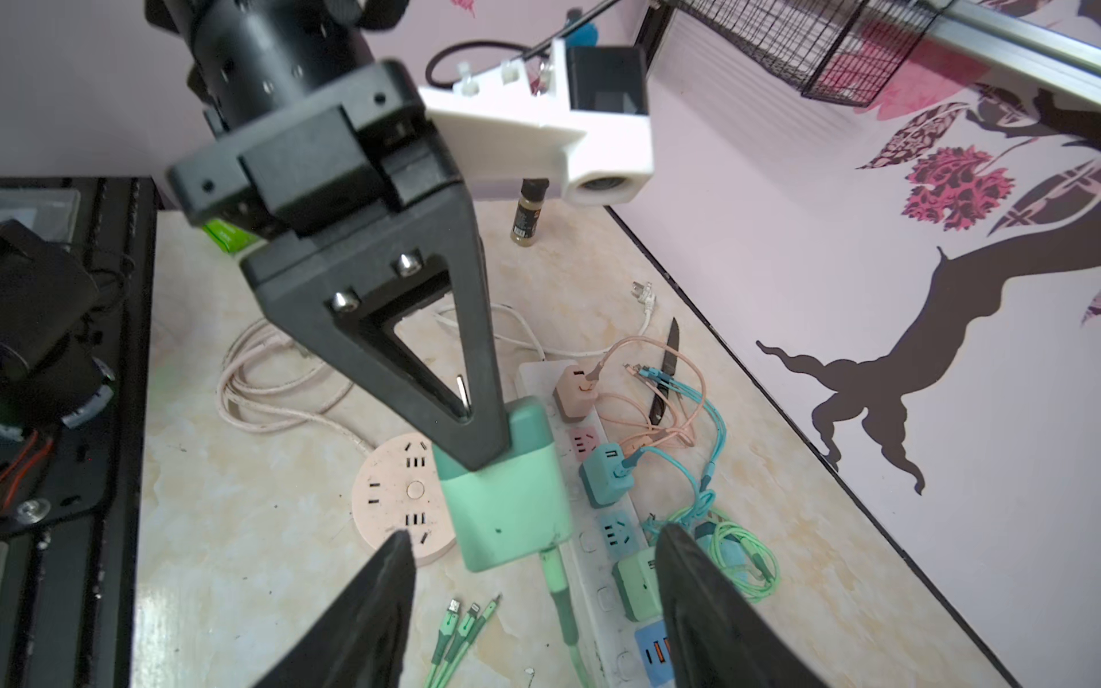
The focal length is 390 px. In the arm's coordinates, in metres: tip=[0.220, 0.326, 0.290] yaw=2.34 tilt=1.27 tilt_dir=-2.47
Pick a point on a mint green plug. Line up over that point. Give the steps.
Mint green plug: pixel (507, 507)
Going straight down, the gripper lands at: (422, 681)
Gap right in the image: about -0.003 m
Gap up in the image: about 0.021 m
Image right, in the arm's axes = (cos(yaw), sin(yaw)) = (cos(2.34), sin(2.34)) = (-0.696, 0.718)
Image up, in the arm's axes = (-sin(yaw), cos(yaw)) = (-0.718, -0.696)
Move = gap right * image right + gap up * image up = -0.003 * (-0.696, 0.718) + 0.021 * (-0.718, -0.696) = (-0.013, -0.017) m
Goal = tip + move = (0.220, 0.326) + (-0.013, -0.017) = (0.207, 0.309) m
Distance to move = sqrt((-0.013)^2 + (-0.017)^2) = 0.021 m
Lined up already (within 0.02 m)? 0.021 >= 0.02, so no
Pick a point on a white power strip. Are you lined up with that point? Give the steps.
White power strip: pixel (588, 538)
Going straight down, the gripper lands at: (422, 681)
Gap right in the image: about 0.122 m
Gap up in the image: about 0.095 m
Image right, in the arm's axes = (cos(yaw), sin(yaw)) = (cos(2.34), sin(2.34)) = (-0.696, 0.718)
Image up, in the arm's axes = (-sin(yaw), cos(yaw)) = (-0.718, -0.696)
Move = gap right * image right + gap up * image up = 0.122 * (-0.696, 0.718) + 0.095 * (-0.718, -0.696) = (-0.153, 0.021) m
Goal = tip + move = (0.220, 0.326) + (-0.153, 0.021) = (0.067, 0.347) m
Distance to move = sqrt((-0.153)^2 + 0.021^2) = 0.154 m
Lined up (within 0.02 m)? 0.154 >= 0.02, so no
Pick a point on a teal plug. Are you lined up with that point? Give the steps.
Teal plug: pixel (605, 473)
Going straight down, the gripper lands at: (422, 681)
Gap right in the image: about 0.124 m
Gap up in the image: about 0.132 m
Image right, in the arm's axes = (cos(yaw), sin(yaw)) = (cos(2.34), sin(2.34)) = (-0.696, 0.718)
Image up, in the arm's axes = (-sin(yaw), cos(yaw)) = (-0.718, -0.696)
Move = gap right * image right + gap up * image up = 0.124 * (-0.696, 0.718) + 0.132 * (-0.718, -0.696) = (-0.181, -0.003) m
Goal = tip + move = (0.220, 0.326) + (-0.181, -0.003) = (0.039, 0.323) m
Distance to move = sqrt((-0.181)^2 + (-0.003)^2) = 0.181 m
Lined up (within 0.02 m)? 0.181 >= 0.02, so no
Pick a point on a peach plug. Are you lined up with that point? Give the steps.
Peach plug: pixel (576, 390)
Going straight down, the gripper lands at: (422, 681)
Gap right in the image: about 0.099 m
Gap up in the image: about 0.209 m
Image right, in the arm's axes = (cos(yaw), sin(yaw)) = (cos(2.34), sin(2.34)) = (-0.696, 0.718)
Image up, in the arm's axes = (-sin(yaw), cos(yaw)) = (-0.718, -0.696)
Move = gap right * image right + gap up * image up = 0.099 * (-0.696, 0.718) + 0.209 * (-0.718, -0.696) = (-0.219, -0.074) m
Goal = tip + move = (0.220, 0.326) + (-0.219, -0.074) = (0.001, 0.252) m
Distance to move = sqrt((-0.219)^2 + (-0.074)^2) = 0.231 m
Lined up (within 0.02 m)? 0.231 >= 0.02, so no
